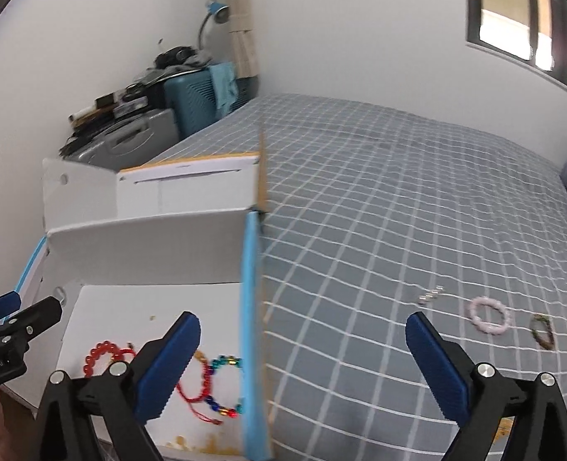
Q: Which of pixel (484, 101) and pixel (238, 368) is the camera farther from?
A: pixel (484, 101)
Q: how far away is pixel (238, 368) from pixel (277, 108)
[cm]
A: 103.5 cm
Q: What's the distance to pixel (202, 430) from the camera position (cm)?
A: 19.3 cm
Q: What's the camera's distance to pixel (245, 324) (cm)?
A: 16.8 cm
